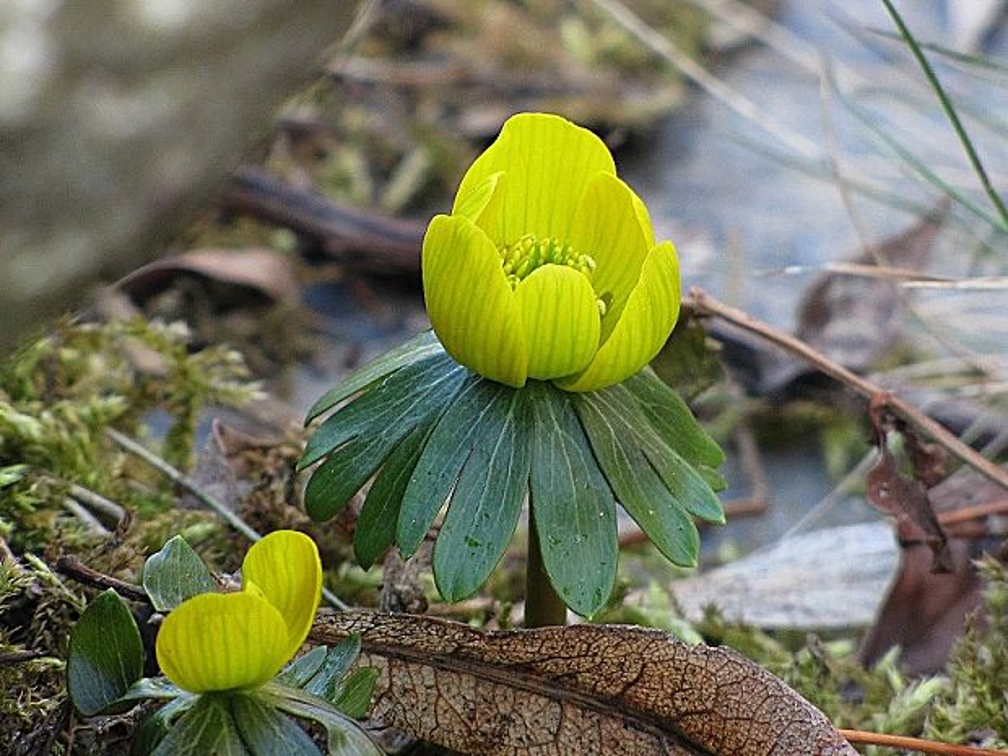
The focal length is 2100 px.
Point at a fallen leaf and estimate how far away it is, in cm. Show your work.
Location: (800, 581)
Endpoints: (625, 600), (898, 558)
Span in the image = sqrt((898 - 625)^2 + (600 - 558)^2) = 276 px
Physical span: about 4.3 cm
Distance from the camera = focal length * physical span / span in the image = 2100 * 4.3 / 276 = 32.7 cm
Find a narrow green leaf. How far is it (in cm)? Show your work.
Location: (571, 504)
Endpoints: (547, 384), (592, 613)
Span in the image = sqrt((592 - 547)^2 + (613 - 384)^2) = 233 px
Physical span: about 2.4 cm
Distance from the camera = focal length * physical span / span in the image = 2100 * 2.4 / 233 = 21.6 cm
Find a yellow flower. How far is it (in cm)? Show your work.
Location: (550, 264)
Endpoints: (501, 130), (592, 387)
Span in the image = sqrt((592 - 501)^2 + (387 - 130)^2) = 273 px
Physical span: about 2.9 cm
Distance from the camera = focal length * physical span / span in the image = 2100 * 2.9 / 273 = 22.3 cm
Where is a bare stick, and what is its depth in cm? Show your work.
Location: (200, 496)
Endpoints: (106, 428), (347, 607)
Span in the image = sqrt((347 - 106)^2 + (607 - 428)^2) = 300 px
Physical span: about 4.1 cm
Distance from the camera = focal length * physical span / span in the image = 2100 * 4.1 / 300 = 28.7 cm
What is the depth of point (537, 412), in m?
0.224
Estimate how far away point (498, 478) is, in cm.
21.9
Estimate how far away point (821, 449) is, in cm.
40.0
